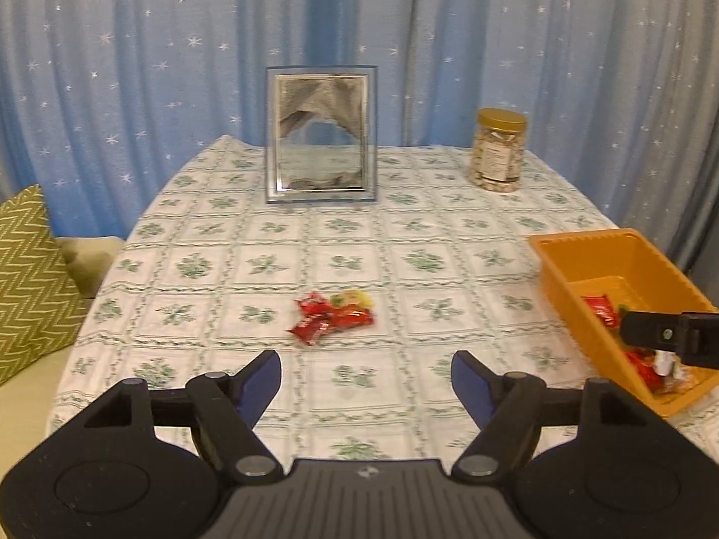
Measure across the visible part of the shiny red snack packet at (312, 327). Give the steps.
Physical span ≈ 3.4 cm
Edges: (298, 338), (326, 319)
Span in the image = √((326 - 298)² + (338 - 319)²) = 34 px
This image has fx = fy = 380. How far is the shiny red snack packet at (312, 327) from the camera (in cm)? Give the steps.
Distance from the camera = focal length × physical span / span in the image = 380 × 3.4 / 34 = 38.0 cm
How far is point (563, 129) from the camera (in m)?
0.942
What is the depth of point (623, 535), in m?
0.036
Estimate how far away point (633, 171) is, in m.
1.047
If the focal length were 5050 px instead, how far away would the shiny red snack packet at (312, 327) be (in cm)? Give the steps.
Distance from the camera = focal length × physical span / span in the image = 5050 × 3.4 / 34 = 505.0 cm
